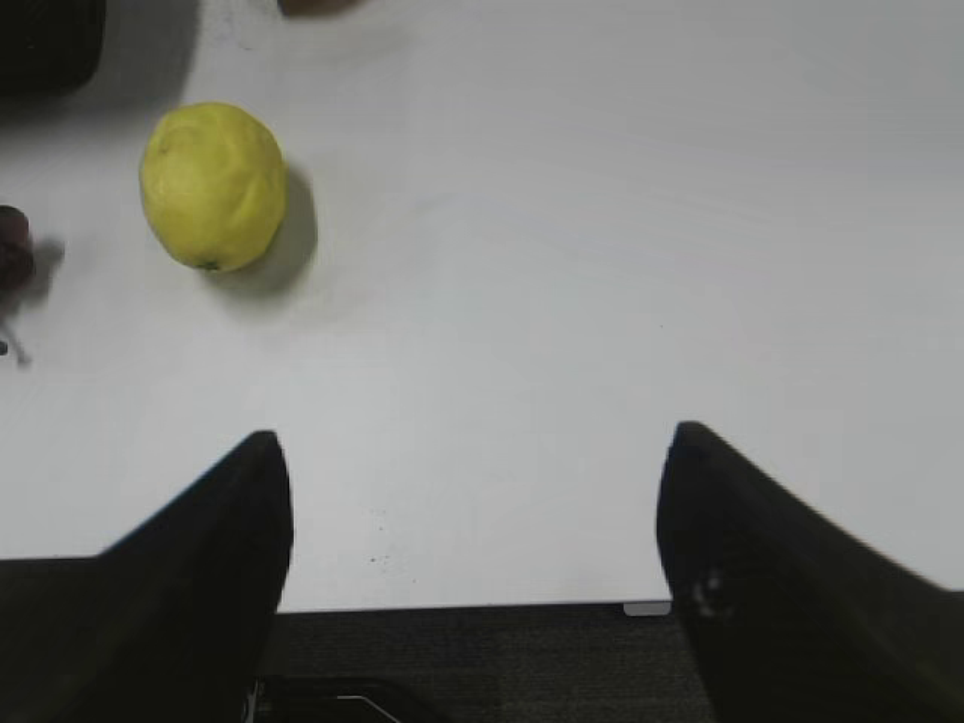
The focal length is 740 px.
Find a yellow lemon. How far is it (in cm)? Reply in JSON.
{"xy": [214, 183], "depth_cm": 32.6}
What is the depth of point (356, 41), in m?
0.428
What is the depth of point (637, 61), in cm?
40.1
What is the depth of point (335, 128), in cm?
40.7
